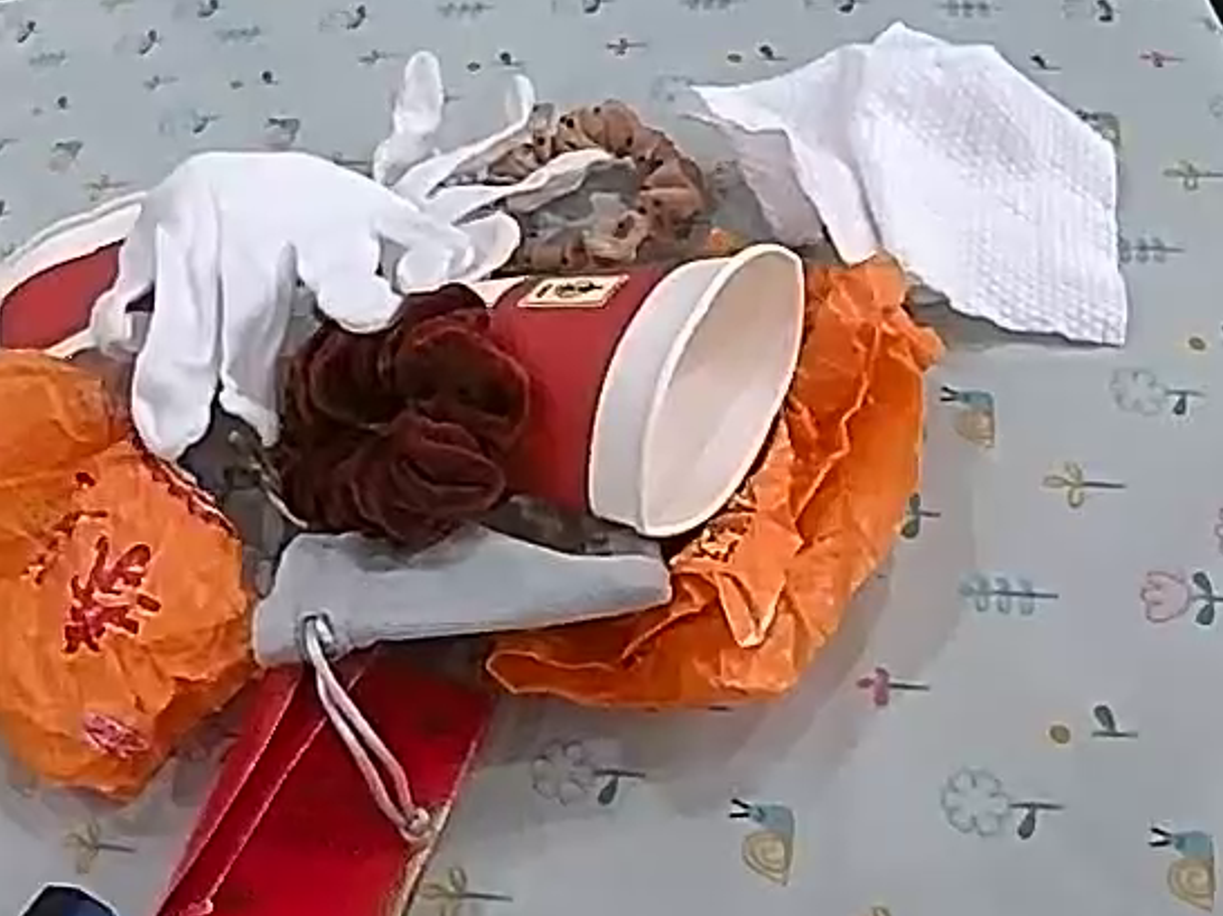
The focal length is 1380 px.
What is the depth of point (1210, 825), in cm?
29.8
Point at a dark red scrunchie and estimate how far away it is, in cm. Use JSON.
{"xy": [393, 428], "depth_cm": 33.5}
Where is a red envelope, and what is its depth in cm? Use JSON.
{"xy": [292, 883], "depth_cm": 30.9}
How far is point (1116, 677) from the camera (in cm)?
32.4
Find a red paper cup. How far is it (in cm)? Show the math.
Location: (666, 368)
Opposite edges: (643, 270), (675, 533)
Span in pixels = √((675 − 643)² + (533 − 270)²) = 265 px
Physical span ≈ 6.5 cm
Depth = focal length × physical span / span in pixels = 1380 × 6.5 / 265 = 33.8 cm
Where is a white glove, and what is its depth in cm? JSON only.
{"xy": [229, 236], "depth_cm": 37.3}
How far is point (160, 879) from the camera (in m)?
0.32
